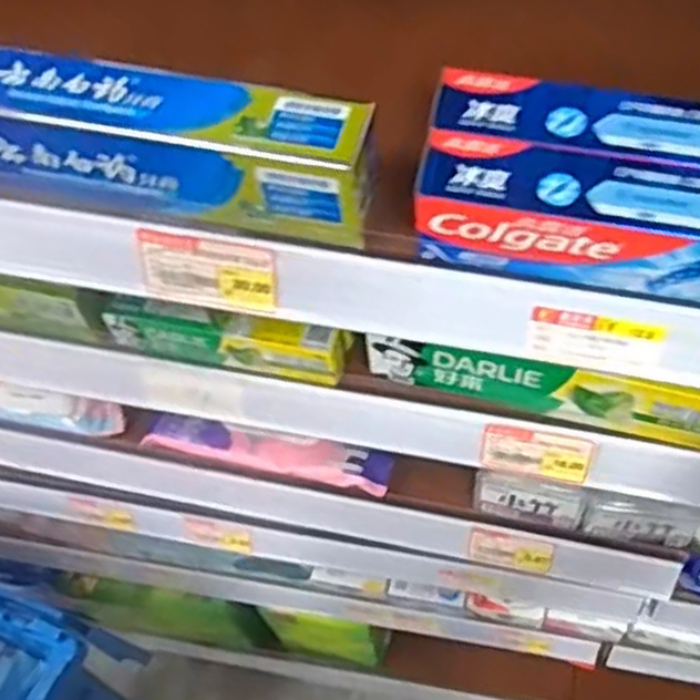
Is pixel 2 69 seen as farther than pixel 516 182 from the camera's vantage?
Yes

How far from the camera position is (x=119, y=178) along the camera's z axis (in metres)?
0.425

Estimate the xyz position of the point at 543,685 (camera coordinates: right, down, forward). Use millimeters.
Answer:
(341, 590, 1432)

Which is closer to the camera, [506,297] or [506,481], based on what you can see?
[506,297]

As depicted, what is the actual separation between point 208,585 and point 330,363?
0.836 m

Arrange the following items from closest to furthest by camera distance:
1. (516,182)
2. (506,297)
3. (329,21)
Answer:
(516,182) → (506,297) → (329,21)

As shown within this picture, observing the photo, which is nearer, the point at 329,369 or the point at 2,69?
the point at 2,69

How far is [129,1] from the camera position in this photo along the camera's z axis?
719 millimetres

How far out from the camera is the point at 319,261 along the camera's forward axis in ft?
1.412

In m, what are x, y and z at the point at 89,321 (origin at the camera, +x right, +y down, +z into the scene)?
(-0.163, -0.015, 0.574)

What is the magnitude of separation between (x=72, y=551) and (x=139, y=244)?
95.9 cm

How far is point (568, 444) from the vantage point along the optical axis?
20.94 inches

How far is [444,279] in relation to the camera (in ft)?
1.388

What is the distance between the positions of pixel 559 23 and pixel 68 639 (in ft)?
2.383

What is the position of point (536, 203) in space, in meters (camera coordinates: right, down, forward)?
(0.081, -0.062, 0.370)

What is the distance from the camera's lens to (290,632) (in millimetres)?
1326

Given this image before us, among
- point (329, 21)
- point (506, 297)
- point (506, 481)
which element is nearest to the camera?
point (506, 297)

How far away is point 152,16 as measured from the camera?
729 millimetres

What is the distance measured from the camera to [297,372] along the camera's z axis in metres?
0.559

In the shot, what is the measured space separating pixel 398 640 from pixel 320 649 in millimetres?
178

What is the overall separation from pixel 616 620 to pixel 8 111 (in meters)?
0.903

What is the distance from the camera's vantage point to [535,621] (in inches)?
42.08

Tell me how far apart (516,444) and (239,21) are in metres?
0.424
